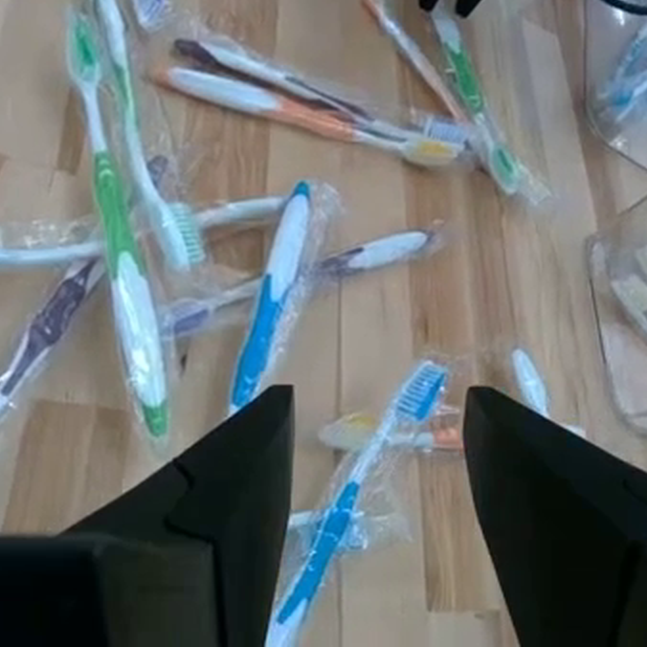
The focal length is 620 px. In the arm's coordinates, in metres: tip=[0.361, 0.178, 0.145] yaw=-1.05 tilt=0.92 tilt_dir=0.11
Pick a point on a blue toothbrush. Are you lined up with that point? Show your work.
Blue toothbrush: at (418, 399)
Spot straight below the gripper: (156, 519)
Gap right in the image ~ 0.107 m
Gap up in the image ~ 0.055 m
Image right, in the arm's axes = (cos(yaw), sin(yaw)) = (cos(-1.05), sin(-1.05)) = (0.498, -0.867)
Image up, in the arm's axes = (-sin(yaw), cos(yaw)) = (0.867, 0.498)
Move = gap right * image right + gap up * image up = 0.107 * (0.498, -0.867) + 0.055 * (0.867, 0.498) = (0.101, -0.065) m
Goal = tip + move = (0.361, 0.178) + (0.101, -0.065) = (0.462, 0.113) m
Distance to move = sqrt(0.101**2 + (-0.065)**2) = 0.120 m
Lined up (within 0.02 m)? 0.120 >= 0.02, so no
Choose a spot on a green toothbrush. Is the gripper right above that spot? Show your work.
Green toothbrush: at (136, 324)
Spot straight below the gripper: (156, 519)
Gap right in the image ~ -0.022 m
Gap up in the image ~ 0.064 m
Image right, in the arm's axes = (cos(yaw), sin(yaw)) = (cos(-1.05), sin(-1.05)) = (0.498, -0.867)
Image up, in the arm's axes = (-sin(yaw), cos(yaw)) = (0.867, 0.498)
Move = gap right * image right + gap up * image up = -0.022 * (0.498, -0.867) + 0.064 * (0.867, 0.498) = (0.045, 0.051) m
Goal = tip + move = (0.361, 0.178) + (0.045, 0.051) = (0.406, 0.229) m
Distance to move = sqrt(0.045**2 + 0.051**2) = 0.068 m
Lined up (within 0.02 m)? 0.068 >= 0.02, so no
